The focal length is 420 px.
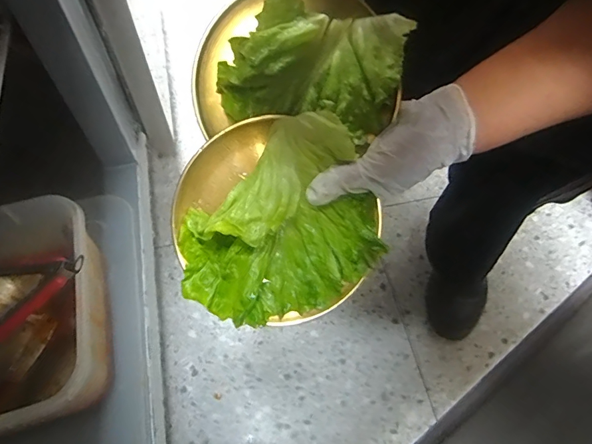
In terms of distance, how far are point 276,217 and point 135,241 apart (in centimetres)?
34.0

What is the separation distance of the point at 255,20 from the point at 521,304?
0.639 metres

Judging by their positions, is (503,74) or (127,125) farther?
(127,125)

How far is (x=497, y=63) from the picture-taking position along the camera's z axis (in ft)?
1.081

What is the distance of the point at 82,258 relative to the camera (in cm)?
44.1

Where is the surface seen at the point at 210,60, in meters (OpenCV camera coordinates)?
(-0.069, -0.131, 0.342)

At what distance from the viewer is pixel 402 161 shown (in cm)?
32.9

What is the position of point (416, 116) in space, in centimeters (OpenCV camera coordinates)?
(9.4, -8.2, 33.1)

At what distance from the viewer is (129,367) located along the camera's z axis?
512 millimetres

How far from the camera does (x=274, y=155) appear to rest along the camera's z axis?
0.332 m

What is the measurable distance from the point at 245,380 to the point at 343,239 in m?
0.404

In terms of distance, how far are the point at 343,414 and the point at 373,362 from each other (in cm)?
9.6

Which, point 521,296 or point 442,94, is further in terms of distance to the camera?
point 521,296

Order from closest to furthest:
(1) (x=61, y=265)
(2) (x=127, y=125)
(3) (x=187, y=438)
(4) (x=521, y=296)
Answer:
(1) (x=61, y=265), (3) (x=187, y=438), (2) (x=127, y=125), (4) (x=521, y=296)

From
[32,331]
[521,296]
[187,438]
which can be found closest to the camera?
[32,331]

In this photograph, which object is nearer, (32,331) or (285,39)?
(285,39)

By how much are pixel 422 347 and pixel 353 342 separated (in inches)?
4.37

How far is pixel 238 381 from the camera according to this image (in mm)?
652

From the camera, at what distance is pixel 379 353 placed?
68.6 centimetres

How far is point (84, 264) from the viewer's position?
0.439 metres

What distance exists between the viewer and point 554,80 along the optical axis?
302mm

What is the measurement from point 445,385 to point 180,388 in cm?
40.3

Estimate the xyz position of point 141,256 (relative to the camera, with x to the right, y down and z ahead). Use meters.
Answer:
(-0.214, 0.047, 0.585)
